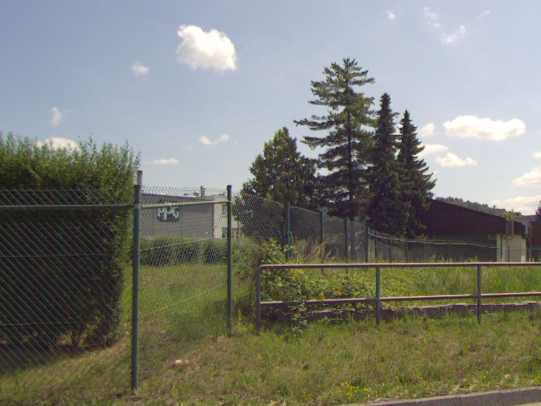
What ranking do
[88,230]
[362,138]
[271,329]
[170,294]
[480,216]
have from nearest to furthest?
[88,230]
[271,329]
[170,294]
[480,216]
[362,138]

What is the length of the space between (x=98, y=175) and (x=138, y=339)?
2.09 m

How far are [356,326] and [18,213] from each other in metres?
4.72

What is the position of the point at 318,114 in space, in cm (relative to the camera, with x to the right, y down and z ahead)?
(458, -791, 5604)

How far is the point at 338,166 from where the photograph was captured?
5507 centimetres

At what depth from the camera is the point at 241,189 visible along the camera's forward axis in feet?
179

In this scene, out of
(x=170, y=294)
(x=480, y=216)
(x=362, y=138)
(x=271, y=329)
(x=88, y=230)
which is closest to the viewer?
(x=88, y=230)

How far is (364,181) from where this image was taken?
49553 mm

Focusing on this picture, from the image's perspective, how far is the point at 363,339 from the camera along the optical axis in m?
8.07

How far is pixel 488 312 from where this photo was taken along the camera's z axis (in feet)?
32.9

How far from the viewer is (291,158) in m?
54.3

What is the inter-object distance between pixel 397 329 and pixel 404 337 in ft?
1.63

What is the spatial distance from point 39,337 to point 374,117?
4505cm

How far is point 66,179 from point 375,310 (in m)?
4.81

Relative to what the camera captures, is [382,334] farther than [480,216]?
No

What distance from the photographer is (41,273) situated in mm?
8020

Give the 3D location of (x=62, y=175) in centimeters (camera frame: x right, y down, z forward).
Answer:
(-249, -32, 771)

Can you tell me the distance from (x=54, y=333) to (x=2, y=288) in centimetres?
83

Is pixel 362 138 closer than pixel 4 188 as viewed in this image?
No

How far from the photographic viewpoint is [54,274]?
7972 mm

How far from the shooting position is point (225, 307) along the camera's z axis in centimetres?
847

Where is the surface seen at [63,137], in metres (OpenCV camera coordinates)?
(-2.47, -0.74, 7.70)

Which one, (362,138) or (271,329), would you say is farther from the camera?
(362,138)
